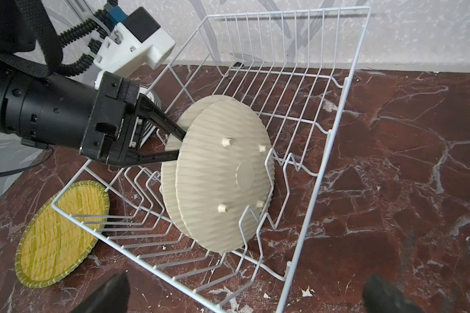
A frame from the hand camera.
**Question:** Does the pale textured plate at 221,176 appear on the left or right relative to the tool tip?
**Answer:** left

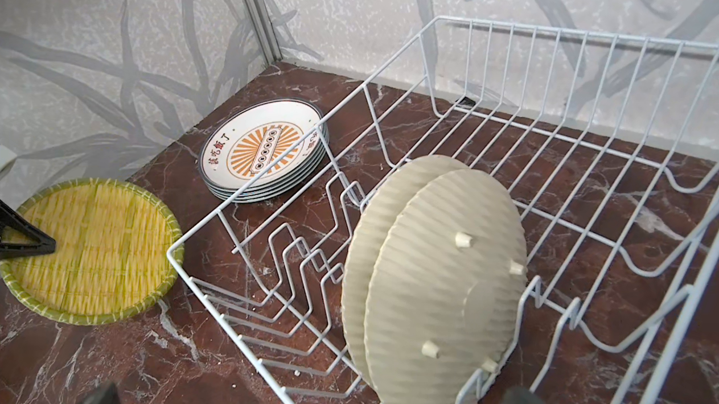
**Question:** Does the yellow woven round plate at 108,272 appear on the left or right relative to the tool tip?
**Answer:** left

